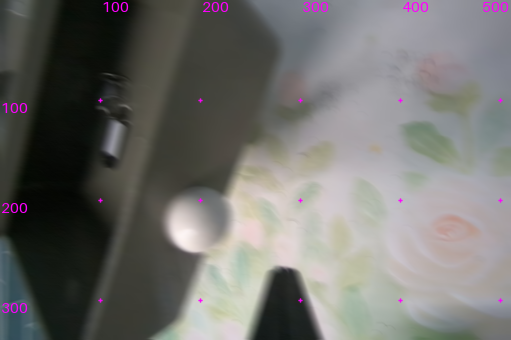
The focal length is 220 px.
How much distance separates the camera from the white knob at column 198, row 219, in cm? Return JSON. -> {"answer_cm": 9.3}
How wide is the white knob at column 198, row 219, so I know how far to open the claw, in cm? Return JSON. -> {"answer_cm": 2.9}
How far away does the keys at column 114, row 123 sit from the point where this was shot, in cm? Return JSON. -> {"answer_cm": 16.9}
